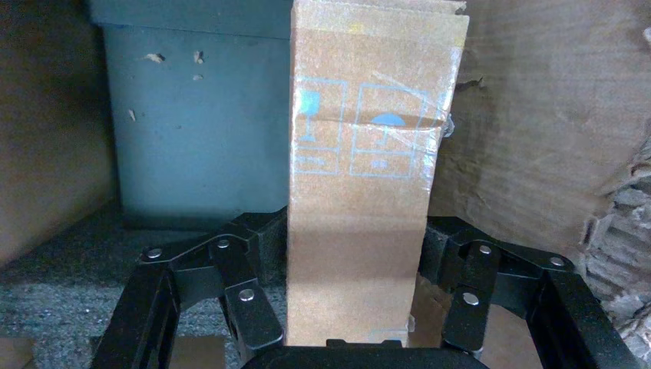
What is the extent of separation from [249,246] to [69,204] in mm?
247

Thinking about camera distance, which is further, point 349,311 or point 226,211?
point 226,211

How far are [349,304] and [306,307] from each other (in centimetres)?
1.7

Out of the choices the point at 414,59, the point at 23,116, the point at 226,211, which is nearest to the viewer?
the point at 414,59

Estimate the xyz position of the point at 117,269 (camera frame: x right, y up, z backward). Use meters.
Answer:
(-0.153, -0.059, -0.241)

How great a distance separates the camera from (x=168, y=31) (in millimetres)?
255

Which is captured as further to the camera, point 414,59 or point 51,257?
point 51,257

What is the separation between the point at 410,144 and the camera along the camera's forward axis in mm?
119

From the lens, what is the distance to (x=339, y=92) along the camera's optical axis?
113mm

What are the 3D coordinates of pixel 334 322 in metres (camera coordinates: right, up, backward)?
(0.003, -0.054, -0.134)

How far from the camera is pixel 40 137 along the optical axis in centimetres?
24.4

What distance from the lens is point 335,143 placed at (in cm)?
11.7

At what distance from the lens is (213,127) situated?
0.285 m

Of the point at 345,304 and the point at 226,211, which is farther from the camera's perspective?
the point at 226,211

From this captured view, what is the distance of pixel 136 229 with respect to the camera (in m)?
0.301

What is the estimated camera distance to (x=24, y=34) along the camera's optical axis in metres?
0.227

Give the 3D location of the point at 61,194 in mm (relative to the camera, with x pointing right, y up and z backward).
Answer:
(-214, -5, -267)

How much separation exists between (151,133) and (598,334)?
307 mm

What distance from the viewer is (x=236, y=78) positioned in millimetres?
271

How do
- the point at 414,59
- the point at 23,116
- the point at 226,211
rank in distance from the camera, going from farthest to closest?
the point at 226,211 → the point at 23,116 → the point at 414,59

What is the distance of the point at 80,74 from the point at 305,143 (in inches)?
9.84

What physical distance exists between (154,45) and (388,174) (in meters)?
0.235
